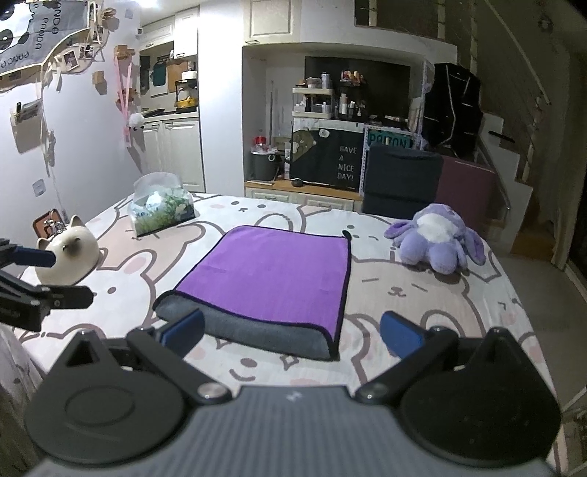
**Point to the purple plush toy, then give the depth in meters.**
x=438, y=244, 0.51m

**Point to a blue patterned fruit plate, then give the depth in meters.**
There isn't a blue patterned fruit plate in this view.

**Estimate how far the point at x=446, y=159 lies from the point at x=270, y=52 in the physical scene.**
My estimate is 1.78m.

